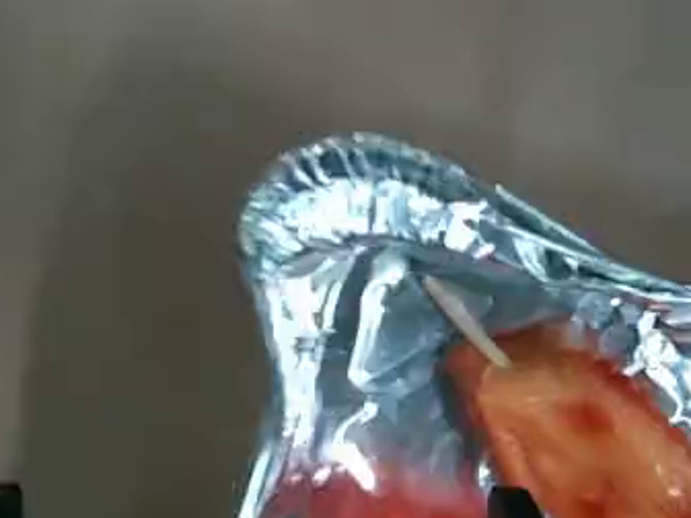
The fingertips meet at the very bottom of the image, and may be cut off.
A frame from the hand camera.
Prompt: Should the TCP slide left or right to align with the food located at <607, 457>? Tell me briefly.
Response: Right.

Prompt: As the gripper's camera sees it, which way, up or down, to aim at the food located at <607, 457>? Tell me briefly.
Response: That's a move up.

